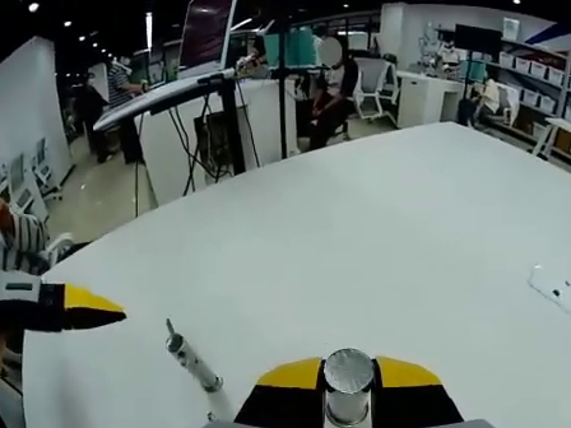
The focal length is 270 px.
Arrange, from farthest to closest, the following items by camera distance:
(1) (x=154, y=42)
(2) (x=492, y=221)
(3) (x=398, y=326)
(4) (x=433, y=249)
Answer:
(1) (x=154, y=42) > (2) (x=492, y=221) > (4) (x=433, y=249) > (3) (x=398, y=326)

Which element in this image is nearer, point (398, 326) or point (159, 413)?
point (159, 413)

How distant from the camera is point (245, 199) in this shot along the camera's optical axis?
394 mm

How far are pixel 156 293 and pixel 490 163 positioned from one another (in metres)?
0.651

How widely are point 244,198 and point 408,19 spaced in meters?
6.387

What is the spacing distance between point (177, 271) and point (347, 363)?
23.4cm

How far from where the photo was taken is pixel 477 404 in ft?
0.391

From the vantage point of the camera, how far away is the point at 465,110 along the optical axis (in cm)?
279.4

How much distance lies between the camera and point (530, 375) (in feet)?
0.389

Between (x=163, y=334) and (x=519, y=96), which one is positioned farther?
(x=519, y=96)

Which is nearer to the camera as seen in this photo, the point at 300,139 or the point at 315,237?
the point at 315,237

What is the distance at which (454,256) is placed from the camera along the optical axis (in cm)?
24.9

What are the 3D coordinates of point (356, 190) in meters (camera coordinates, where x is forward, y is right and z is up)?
(0.387, 0.103, 0.036)

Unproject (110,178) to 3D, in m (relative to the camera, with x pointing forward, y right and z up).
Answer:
(2.763, -2.149, 0.469)

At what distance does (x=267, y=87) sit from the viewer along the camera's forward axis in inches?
71.67

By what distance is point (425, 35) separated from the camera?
419.0 cm

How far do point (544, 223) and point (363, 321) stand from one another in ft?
1.156

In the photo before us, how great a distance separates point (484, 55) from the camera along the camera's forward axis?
3.251 meters

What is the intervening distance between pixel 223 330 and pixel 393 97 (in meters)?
3.549

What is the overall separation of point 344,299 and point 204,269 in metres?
0.150

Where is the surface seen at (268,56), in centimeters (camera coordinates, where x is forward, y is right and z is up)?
(160.1, -15.8, 105.7)

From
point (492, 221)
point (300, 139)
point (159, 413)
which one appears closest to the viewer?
point (159, 413)

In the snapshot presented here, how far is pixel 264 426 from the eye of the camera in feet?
0.202
